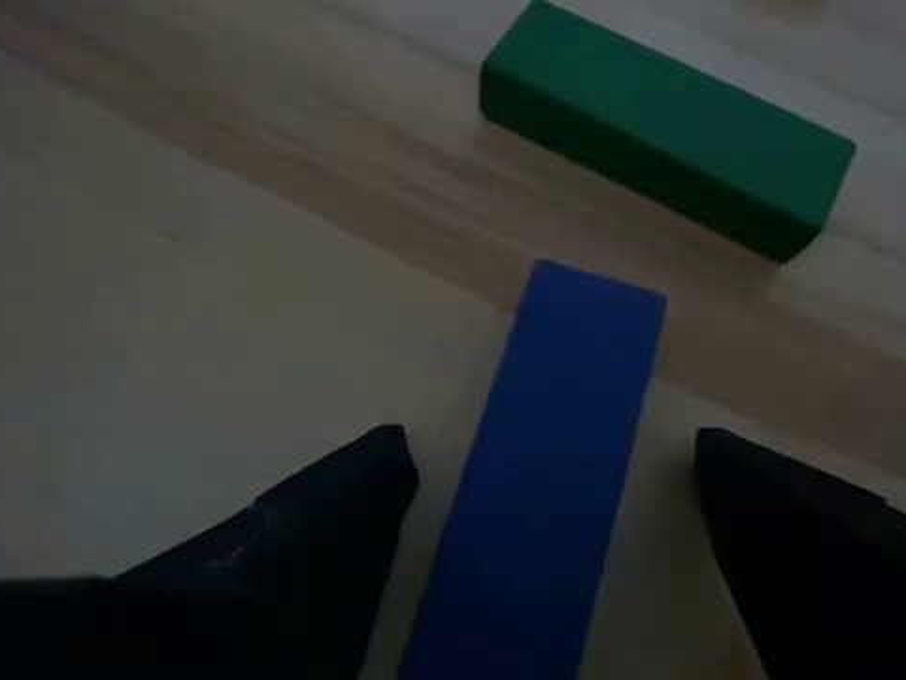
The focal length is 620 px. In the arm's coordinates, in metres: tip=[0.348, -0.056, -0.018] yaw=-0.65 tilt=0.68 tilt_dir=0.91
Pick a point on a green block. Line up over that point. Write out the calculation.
Green block: at (669, 123)
Spot straight below the gripper: (553, 447)
Error right in the image ≈ 0.021 m
Error up in the image ≈ 0.056 m
Image right, in the arm's axes = (cos(yaw), sin(yaw)) = (cos(-0.65), sin(-0.65)) = (0.796, -0.605)
Image up, in the arm's axes = (-sin(yaw), cos(yaw)) = (0.605, 0.796)
Move = error right × image right + error up × image up = 0.021 × (0.796, -0.605) + 0.056 × (0.605, 0.796) = (0.051, 0.032) m
Target = tip + move = (0.348, -0.056) + (0.051, 0.032) = (0.399, -0.024) m
Distance to move = √(0.051² + 0.032²) = 0.060 m
Lined up already (within 0.02 m)? 0.060 ≥ 0.02, so no
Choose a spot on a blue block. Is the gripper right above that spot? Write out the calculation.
Blue block: at (557, 435)
Spot straight below the gripper: (553, 447)
Error right in the image ≈ -0.002 m
Error up in the image ≈ -0.002 m
Image right, in the arm's axes = (cos(yaw), sin(yaw)) = (cos(-0.65), sin(-0.65)) = (0.796, -0.605)
Image up, in the arm's axes = (-sin(yaw), cos(yaw)) = (0.605, 0.796)
Move = error right × image right + error up × image up = -0.002 × (0.796, -0.605) + (-0.002) × (0.605, 0.796) = (-0.003, 0.000) m
Target = tip + move = (0.348, -0.056) + (-0.003, 0.000) = (0.345, -0.056) m
Distance to move = √((-0.003)² + 0.000²) = 0.003 m
Lined up (within 0.02 m)? 0.003 < 0.02, so yes
